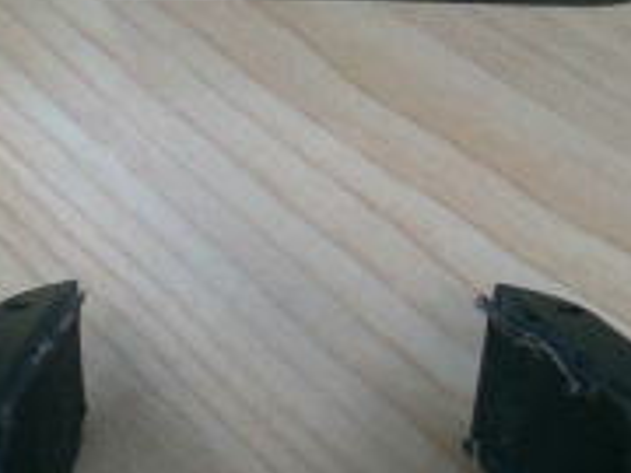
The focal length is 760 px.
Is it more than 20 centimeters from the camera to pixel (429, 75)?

No.

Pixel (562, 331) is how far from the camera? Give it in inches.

3 inches.

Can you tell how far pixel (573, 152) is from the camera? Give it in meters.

0.14 meters.

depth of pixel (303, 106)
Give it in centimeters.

14 centimeters.

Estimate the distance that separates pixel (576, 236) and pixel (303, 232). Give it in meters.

0.04 meters.

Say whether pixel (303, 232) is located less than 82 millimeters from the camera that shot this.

No.

